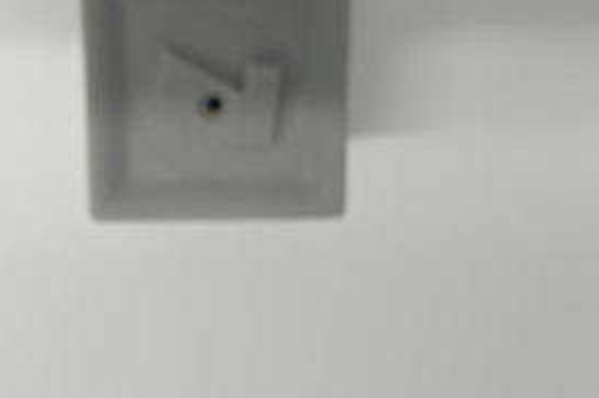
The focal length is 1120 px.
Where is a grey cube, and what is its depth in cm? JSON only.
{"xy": [215, 29], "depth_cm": 22.6}
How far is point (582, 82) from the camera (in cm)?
28.1
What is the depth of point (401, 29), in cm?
27.8
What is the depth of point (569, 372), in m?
0.304
